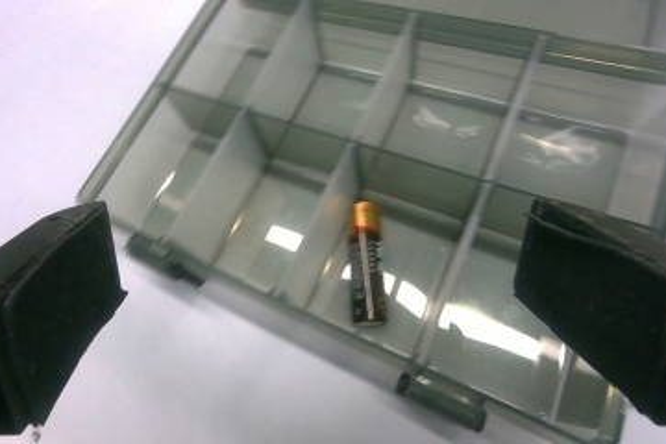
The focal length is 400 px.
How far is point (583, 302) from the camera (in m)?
0.07
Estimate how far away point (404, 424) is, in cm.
14.6
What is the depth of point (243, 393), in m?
0.16
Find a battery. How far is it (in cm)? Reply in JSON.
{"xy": [367, 282], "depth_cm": 15.9}
